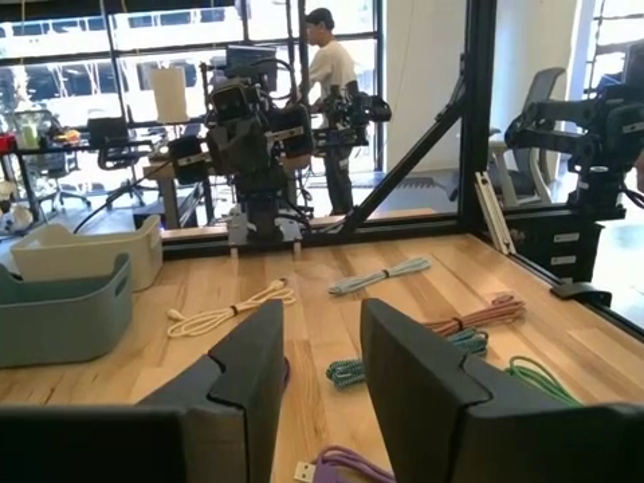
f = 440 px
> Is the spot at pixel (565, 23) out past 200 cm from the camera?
Yes.
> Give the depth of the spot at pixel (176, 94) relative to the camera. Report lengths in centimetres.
214.2 cm.
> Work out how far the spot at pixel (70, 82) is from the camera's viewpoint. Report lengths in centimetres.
403.3 cm.
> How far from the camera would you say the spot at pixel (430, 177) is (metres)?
3.897 m.
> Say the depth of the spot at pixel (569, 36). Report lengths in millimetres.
3965 mm.
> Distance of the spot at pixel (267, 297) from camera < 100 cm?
Yes.
